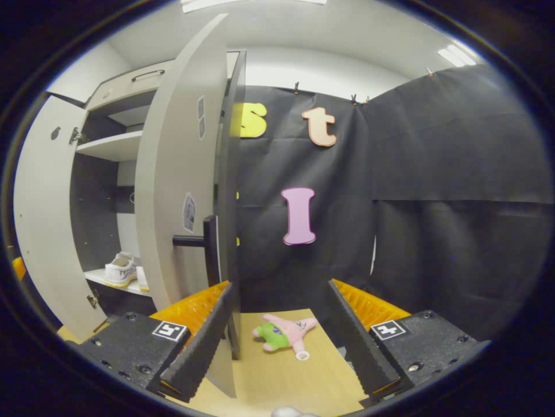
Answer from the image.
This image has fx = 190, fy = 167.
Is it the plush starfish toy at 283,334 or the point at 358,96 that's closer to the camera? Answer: the plush starfish toy at 283,334
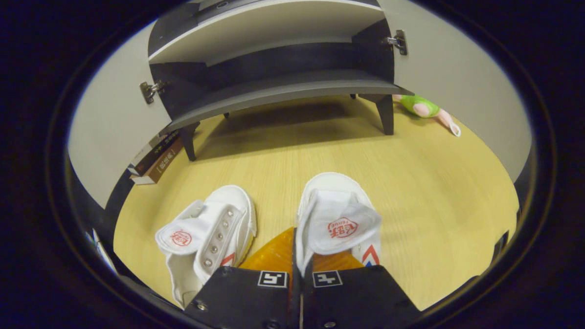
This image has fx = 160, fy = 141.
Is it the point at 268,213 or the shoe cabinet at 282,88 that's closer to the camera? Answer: the point at 268,213
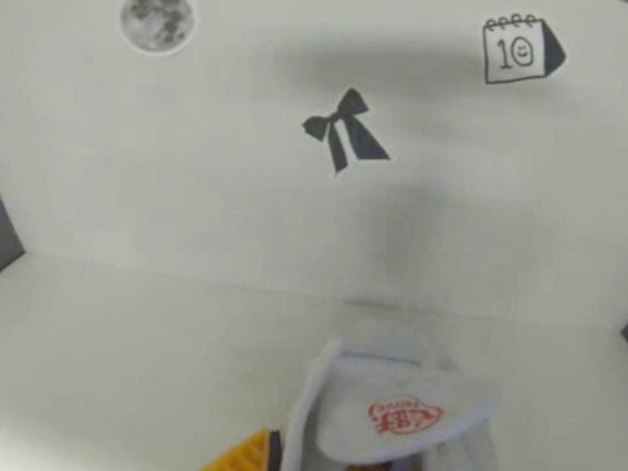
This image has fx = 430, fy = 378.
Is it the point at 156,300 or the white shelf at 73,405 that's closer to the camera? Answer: the white shelf at 73,405
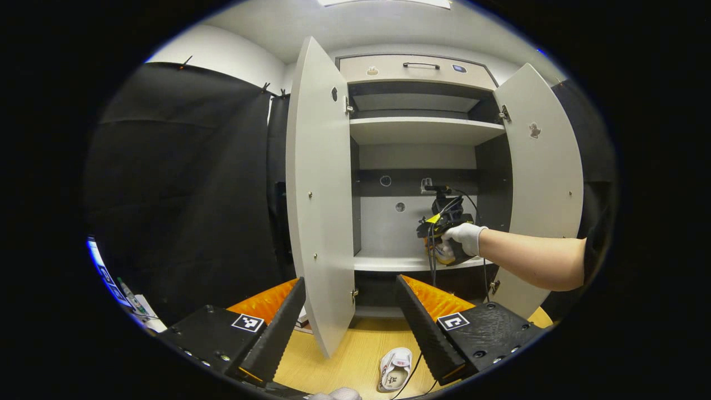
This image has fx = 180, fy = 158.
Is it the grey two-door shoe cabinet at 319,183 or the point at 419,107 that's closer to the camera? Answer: the grey two-door shoe cabinet at 319,183
